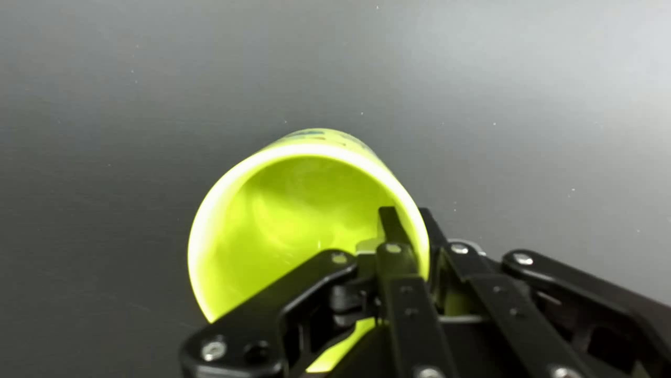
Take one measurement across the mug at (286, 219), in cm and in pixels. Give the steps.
True size: about 7.9 cm
Opposite edges: (189, 239), (409, 195)
Size in the image = sqrt((409 - 189)^2 + (239 - 195)^2) = 224 px
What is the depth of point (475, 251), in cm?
12.8
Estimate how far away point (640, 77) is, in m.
0.241
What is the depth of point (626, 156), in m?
0.248
